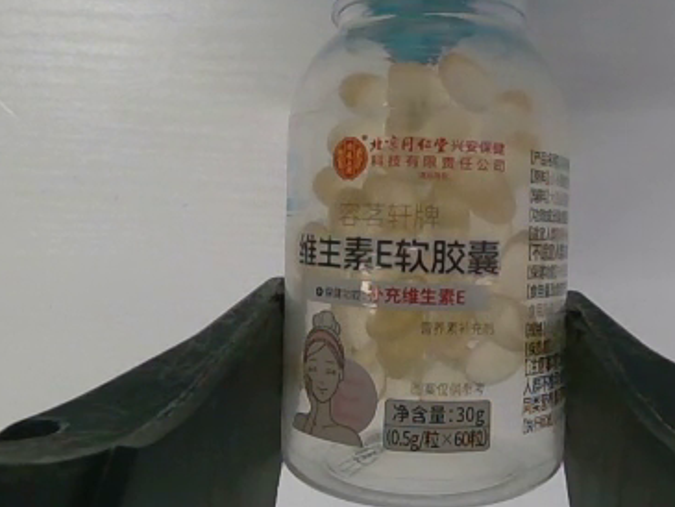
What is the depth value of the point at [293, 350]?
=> about 122 mm
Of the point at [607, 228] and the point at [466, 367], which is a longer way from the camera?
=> the point at [607, 228]
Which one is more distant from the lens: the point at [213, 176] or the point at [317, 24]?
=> the point at [213, 176]
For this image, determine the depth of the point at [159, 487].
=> about 82 mm
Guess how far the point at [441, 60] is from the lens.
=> about 110 mm
